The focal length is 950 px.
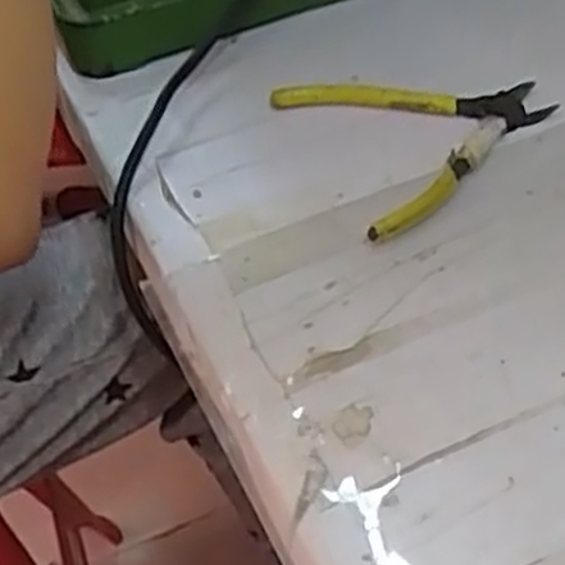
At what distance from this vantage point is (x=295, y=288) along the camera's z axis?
18.28 inches

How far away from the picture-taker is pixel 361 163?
523 mm

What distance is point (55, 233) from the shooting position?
0.67 meters

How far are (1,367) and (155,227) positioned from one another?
184 mm

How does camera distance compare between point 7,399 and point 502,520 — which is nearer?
point 502,520

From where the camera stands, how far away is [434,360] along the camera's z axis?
418mm

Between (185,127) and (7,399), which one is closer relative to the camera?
(185,127)

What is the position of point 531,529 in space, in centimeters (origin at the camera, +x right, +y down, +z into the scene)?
(9.6, 9.5, 35.4)

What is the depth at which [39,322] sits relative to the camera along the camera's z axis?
0.64 m

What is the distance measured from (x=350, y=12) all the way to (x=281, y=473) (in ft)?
1.22

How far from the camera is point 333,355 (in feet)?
1.41

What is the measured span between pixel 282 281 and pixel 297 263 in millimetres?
14

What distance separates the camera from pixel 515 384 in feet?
1.32

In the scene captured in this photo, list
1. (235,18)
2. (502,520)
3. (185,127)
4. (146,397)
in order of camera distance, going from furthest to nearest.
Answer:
(146,397), (235,18), (185,127), (502,520)

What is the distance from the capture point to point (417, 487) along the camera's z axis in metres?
0.37

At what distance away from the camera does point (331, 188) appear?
512mm

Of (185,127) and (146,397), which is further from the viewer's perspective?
(146,397)

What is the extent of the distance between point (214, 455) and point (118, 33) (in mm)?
321

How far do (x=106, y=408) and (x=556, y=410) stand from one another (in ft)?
1.22

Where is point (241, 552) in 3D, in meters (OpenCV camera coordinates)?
(-0.053, 0.344, 1.201)

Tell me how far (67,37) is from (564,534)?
420 mm

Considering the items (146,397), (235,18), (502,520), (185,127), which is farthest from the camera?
(146,397)

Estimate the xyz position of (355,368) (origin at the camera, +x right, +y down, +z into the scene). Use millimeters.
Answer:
(33, 38, 424)
